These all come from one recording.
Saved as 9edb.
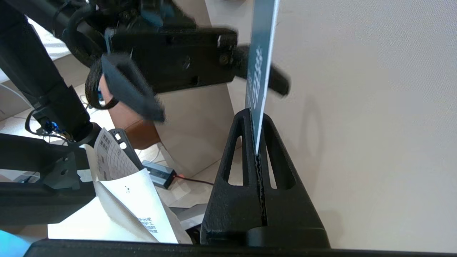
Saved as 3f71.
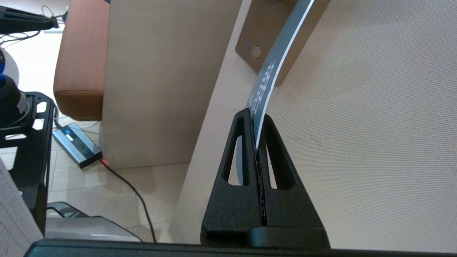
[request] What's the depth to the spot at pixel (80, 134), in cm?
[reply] 98.7
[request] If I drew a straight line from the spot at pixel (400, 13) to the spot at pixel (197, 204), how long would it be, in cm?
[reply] 55.1
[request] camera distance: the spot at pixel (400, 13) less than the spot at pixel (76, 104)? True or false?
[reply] true
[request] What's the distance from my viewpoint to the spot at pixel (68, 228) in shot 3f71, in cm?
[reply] 63.0
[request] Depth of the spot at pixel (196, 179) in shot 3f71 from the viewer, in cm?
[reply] 55.6
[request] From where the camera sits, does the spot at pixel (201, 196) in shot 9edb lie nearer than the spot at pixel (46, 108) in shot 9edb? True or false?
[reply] false
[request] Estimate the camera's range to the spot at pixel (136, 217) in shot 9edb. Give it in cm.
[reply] 29.6
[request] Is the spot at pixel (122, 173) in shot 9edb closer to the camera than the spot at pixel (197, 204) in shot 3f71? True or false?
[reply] true
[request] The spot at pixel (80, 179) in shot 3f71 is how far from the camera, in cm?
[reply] 92.8
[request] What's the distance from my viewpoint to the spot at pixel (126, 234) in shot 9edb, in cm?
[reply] 27.8
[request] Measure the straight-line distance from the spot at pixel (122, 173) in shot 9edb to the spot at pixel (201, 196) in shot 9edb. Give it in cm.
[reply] 74.4
